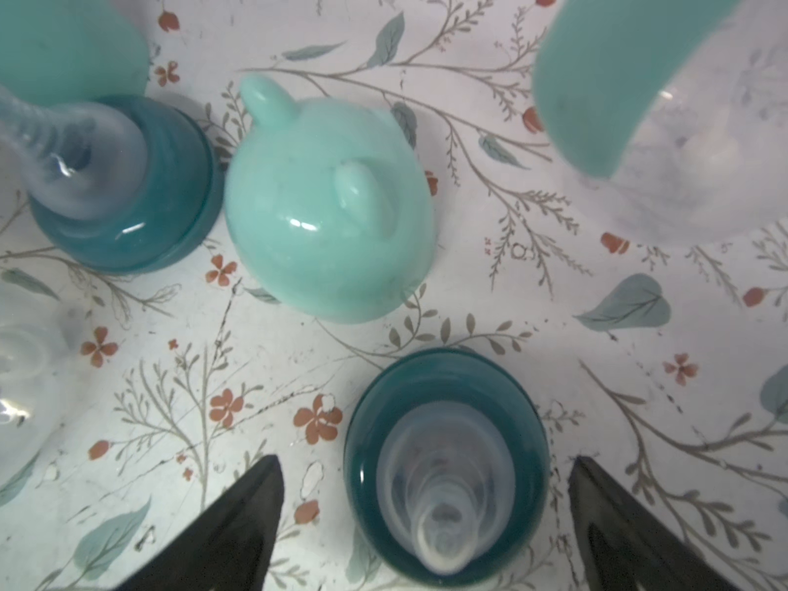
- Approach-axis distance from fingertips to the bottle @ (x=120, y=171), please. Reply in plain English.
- The forward distance from the fingertips along the gripper's pointing direction to the bottle @ (x=120, y=171) is 2.2in.
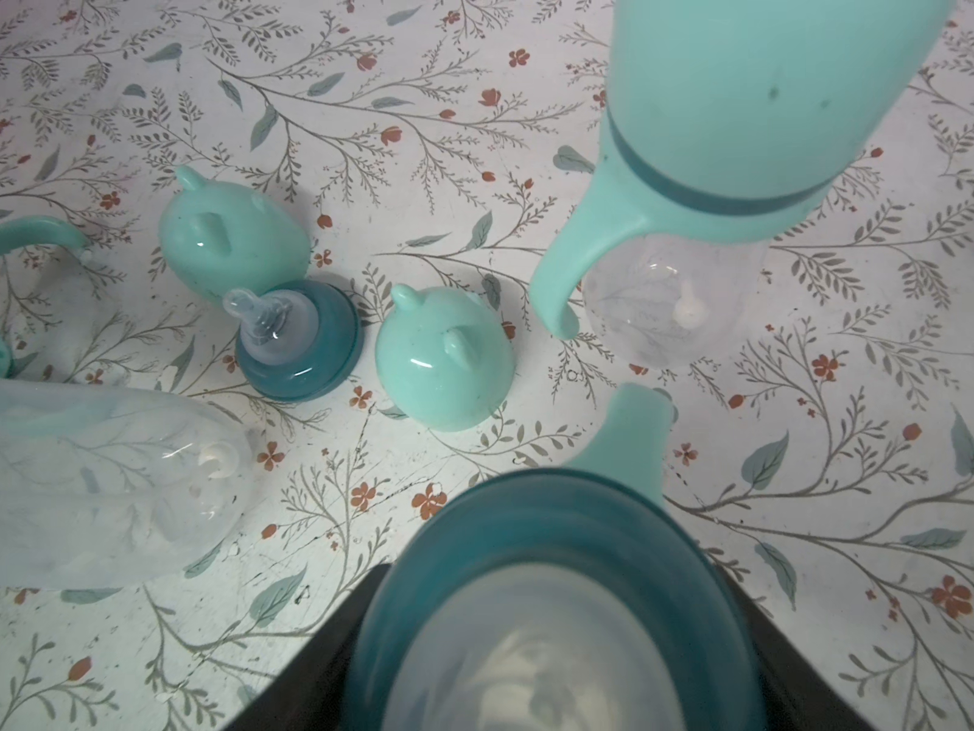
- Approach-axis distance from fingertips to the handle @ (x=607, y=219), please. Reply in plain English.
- The forward distance from the fingertips along the gripper's pointing direction to the handle @ (x=607, y=219) is 2.4in.
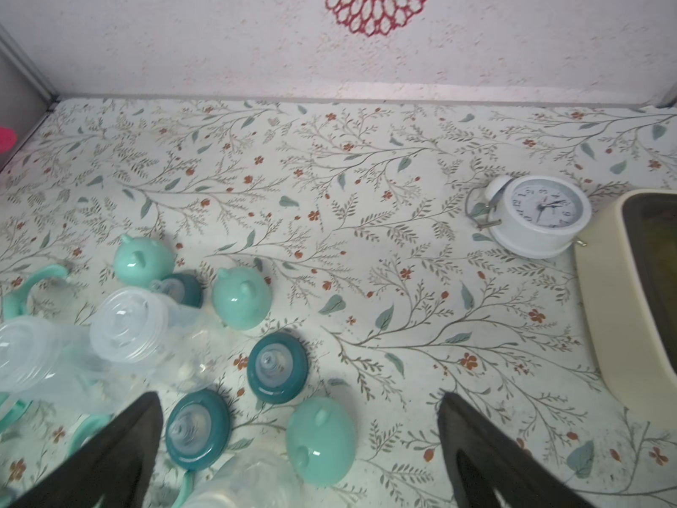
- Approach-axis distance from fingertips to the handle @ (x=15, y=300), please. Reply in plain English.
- The forward distance from the fingertips along the gripper's pointing direction to the handle @ (x=15, y=300) is 8.1in.
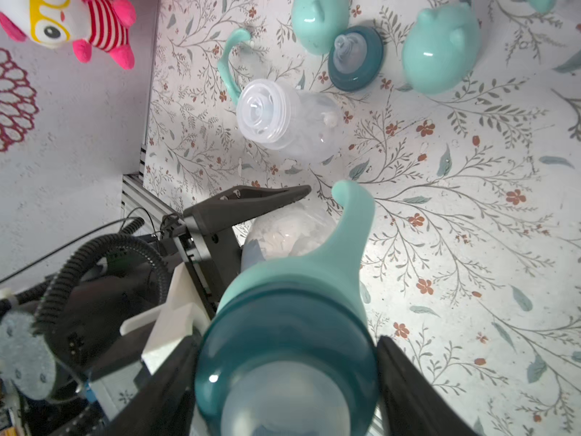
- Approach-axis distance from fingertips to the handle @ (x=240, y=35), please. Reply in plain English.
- The forward distance from the fingertips along the gripper's pointing direction to the handle @ (x=240, y=35) is 15.3in.
